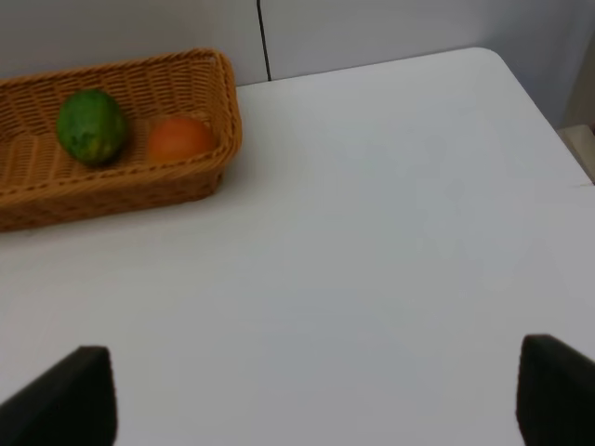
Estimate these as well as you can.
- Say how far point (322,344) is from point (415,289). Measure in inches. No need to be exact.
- 3 in
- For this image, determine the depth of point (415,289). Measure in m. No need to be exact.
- 0.45 m
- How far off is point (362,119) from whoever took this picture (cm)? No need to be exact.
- 61 cm
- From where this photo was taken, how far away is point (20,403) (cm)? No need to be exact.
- 9 cm
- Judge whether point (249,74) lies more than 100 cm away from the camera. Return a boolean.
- False
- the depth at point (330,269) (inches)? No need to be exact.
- 19 in
